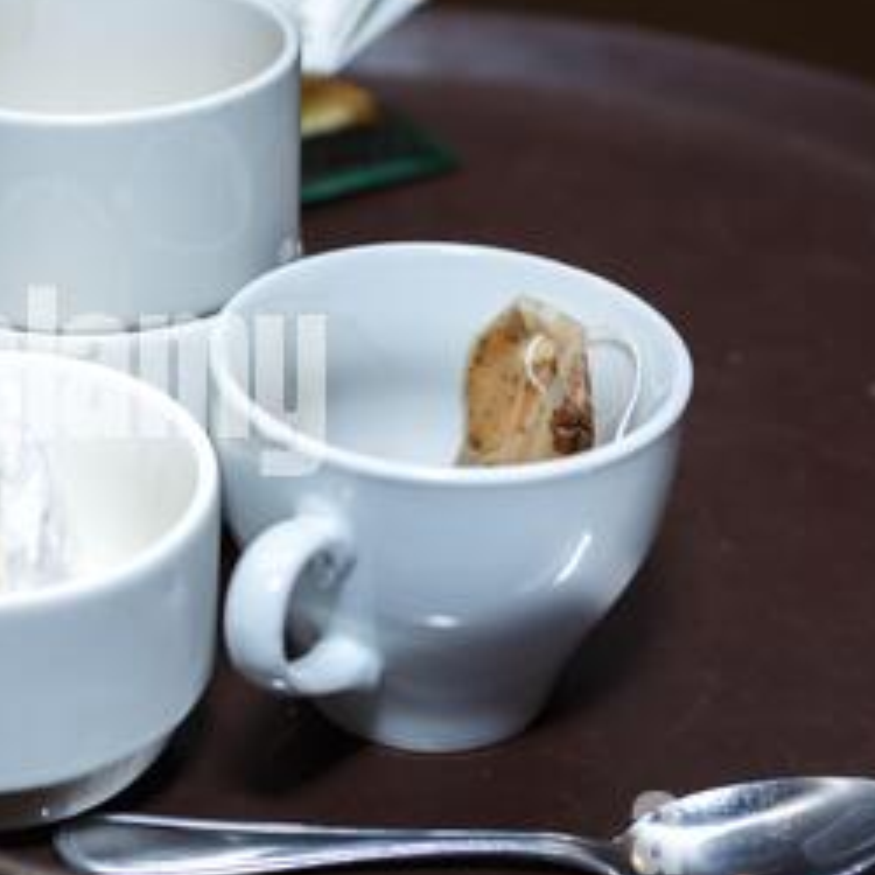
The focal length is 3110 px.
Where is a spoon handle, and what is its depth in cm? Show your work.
Position in the image: (288, 845)
Edges: (57, 845), (610, 866)
Apparent span = √((610 − 57)² + (866 − 845)²) = 553 px
Actual span ≈ 9.4 cm
Depth = focal length × actual span ÷ apparent span = 3110 × 9.4 ÷ 553 = 52.9 cm
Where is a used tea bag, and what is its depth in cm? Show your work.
Position in the image: (526, 390)
Edges: (512, 463), (547, 306)
Apparent span = √((547 − 512)² + (463 − 306)²) = 161 px
Actual span ≈ 3.0 cm
Depth = focal length × actual span ÷ apparent span = 3110 × 3.0 ÷ 161 = 58.0 cm
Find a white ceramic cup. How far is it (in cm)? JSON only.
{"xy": [68, 145], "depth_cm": 56.0}
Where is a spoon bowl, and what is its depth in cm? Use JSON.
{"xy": [761, 841], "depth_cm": 53.0}
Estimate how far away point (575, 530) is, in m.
0.524
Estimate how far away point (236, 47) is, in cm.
62.2
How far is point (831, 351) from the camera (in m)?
0.680
